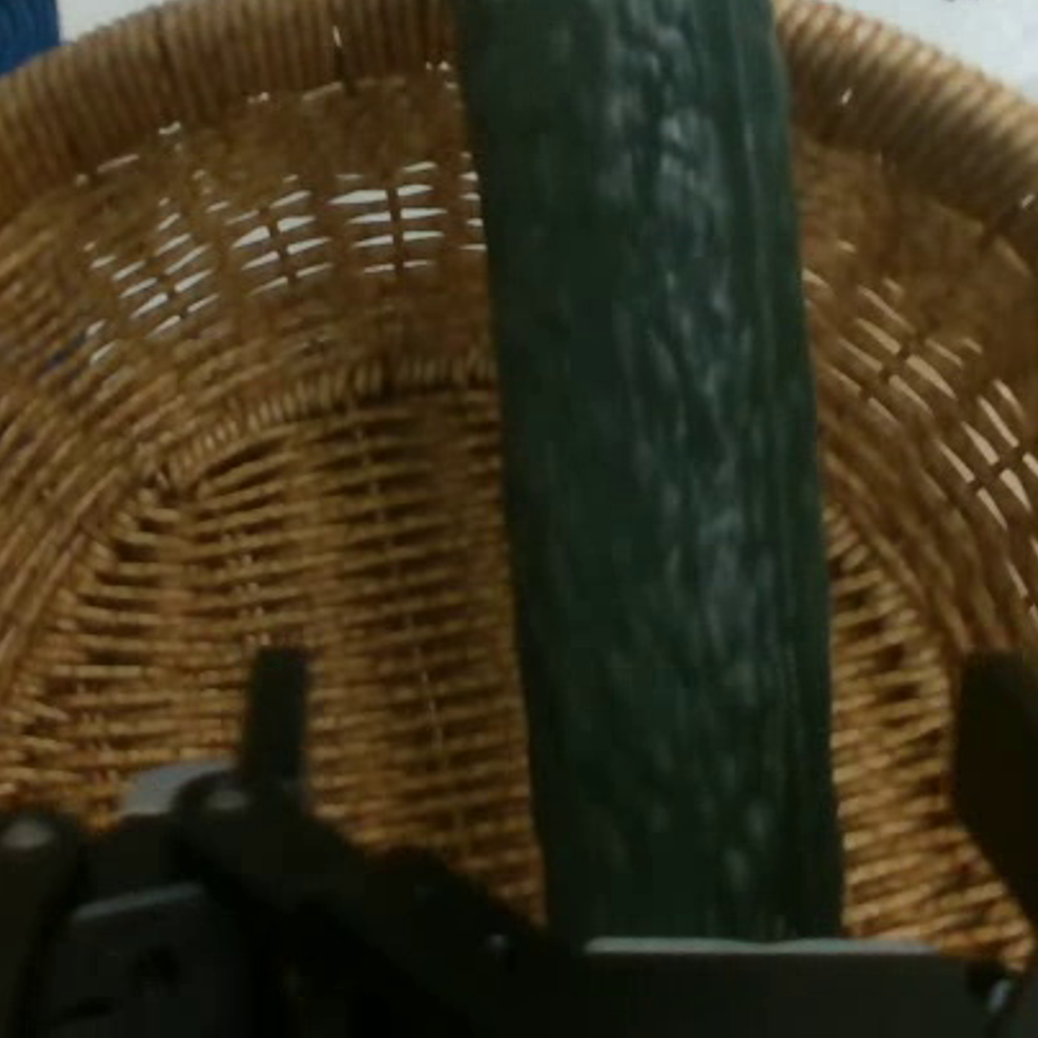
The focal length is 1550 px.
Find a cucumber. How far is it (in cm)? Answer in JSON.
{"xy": [625, 80], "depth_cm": 18.1}
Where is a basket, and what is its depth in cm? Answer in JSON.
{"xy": [104, 402], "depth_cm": 29.3}
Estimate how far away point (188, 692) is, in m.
0.292
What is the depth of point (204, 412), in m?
0.297
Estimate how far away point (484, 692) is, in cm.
27.8
